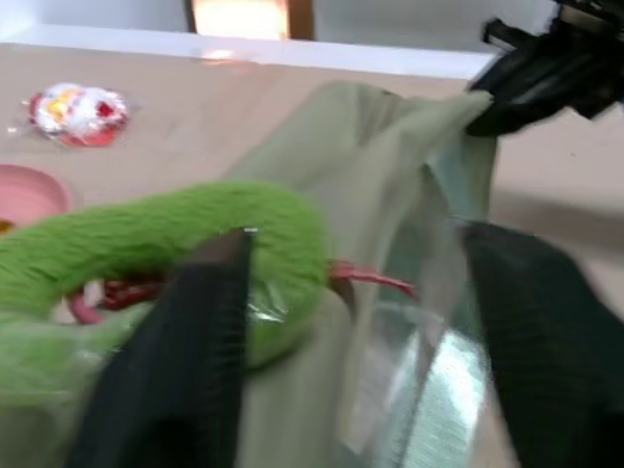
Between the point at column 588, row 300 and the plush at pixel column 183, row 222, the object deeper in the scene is the plush at pixel column 183, row 222.
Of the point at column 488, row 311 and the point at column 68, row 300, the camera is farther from the point at column 68, row 300.
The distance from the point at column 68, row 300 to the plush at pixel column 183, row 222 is 32mm.
